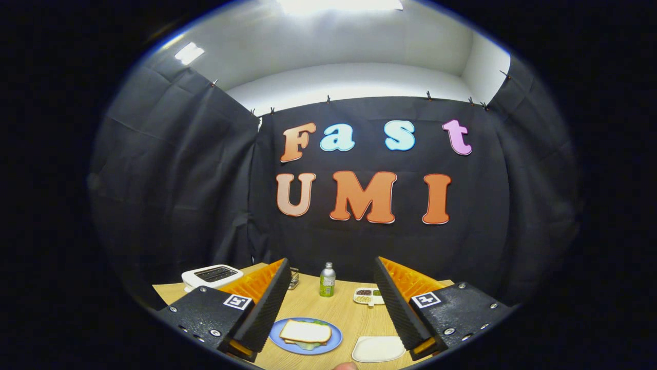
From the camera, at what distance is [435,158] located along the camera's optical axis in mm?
837

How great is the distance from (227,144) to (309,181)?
748mm

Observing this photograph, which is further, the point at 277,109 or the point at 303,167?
the point at 277,109

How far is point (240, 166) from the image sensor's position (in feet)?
3.956

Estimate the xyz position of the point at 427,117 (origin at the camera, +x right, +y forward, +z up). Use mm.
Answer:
(637, 901, 574)

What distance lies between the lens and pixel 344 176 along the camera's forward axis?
100.2 centimetres

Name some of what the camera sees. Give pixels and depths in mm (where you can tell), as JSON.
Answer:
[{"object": "white tray", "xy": [378, 349]}, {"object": "small white divided dish", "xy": [368, 296], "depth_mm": 572}, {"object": "blue plate", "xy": [287, 343]}, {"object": "white toaster", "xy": [211, 276], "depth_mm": 359}, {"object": "green-labelled metal bottle", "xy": [327, 280], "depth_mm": 595}]

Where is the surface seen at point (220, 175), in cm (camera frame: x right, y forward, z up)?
(-80.0, 101.3, 13.3)

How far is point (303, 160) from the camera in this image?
3.774ft

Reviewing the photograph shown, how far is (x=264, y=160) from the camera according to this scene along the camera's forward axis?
128.2 cm

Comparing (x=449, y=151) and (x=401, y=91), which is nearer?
(x=449, y=151)

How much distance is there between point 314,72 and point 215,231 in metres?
2.239

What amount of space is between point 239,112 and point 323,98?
2.649ft

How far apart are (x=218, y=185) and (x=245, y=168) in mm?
313

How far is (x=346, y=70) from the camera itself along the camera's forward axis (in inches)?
58.58

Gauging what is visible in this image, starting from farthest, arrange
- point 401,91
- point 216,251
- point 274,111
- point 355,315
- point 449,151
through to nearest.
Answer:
point 274,111, point 401,91, point 216,251, point 449,151, point 355,315

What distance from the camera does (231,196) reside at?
3.608 feet

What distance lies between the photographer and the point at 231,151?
3.659 ft
